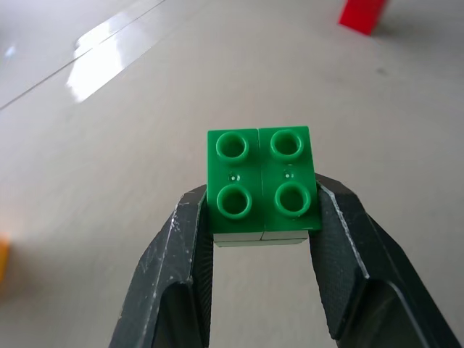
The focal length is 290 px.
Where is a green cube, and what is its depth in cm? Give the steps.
Location: (262, 184)
Edges: (259, 128), (265, 240)
Apparent size = √((265 − 259)² + (240 − 128)²) = 112 px
Real size ≈ 3.5 cm
Depth = focal length × real size / apparent size = 290 × 3.5 / 112 = 9.1 cm
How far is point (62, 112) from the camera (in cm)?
20.2
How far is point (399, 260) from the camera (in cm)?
6.1
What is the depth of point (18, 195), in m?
0.17
